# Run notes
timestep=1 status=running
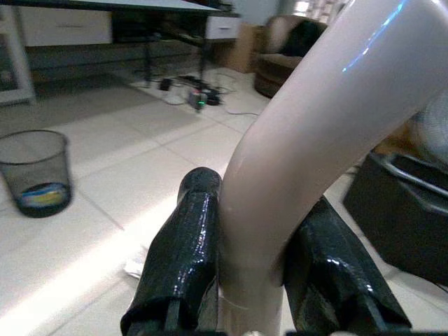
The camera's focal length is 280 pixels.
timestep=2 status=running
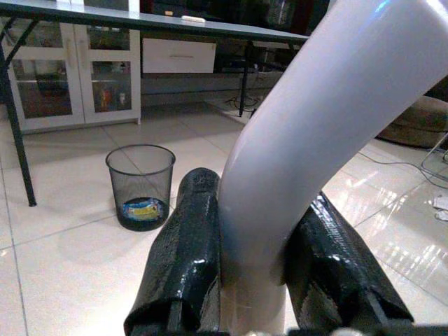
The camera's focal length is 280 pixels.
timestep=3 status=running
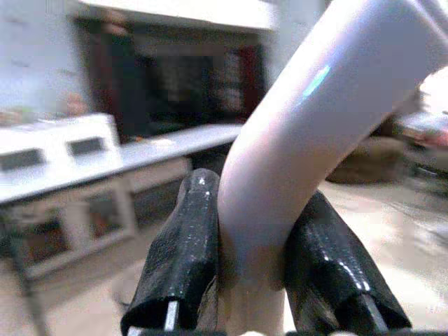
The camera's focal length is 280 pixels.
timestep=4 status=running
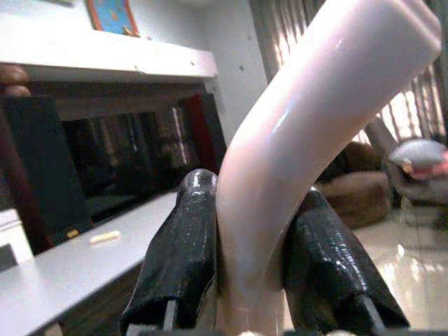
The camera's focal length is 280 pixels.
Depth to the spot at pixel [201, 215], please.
0.069m

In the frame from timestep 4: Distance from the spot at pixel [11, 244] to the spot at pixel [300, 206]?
1.300m

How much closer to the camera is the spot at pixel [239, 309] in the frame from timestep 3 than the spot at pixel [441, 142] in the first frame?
0.856m

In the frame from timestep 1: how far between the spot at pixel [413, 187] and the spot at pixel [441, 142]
0.168m

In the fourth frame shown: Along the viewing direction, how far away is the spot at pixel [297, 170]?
0.062m

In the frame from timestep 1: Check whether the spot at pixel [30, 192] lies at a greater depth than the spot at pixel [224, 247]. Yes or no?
yes

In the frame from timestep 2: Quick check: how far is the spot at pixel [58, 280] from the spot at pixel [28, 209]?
0.362m

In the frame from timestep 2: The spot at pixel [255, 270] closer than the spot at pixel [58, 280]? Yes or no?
yes

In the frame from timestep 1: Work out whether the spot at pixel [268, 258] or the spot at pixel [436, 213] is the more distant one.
the spot at pixel [436, 213]

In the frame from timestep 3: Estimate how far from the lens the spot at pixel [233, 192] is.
0.067m

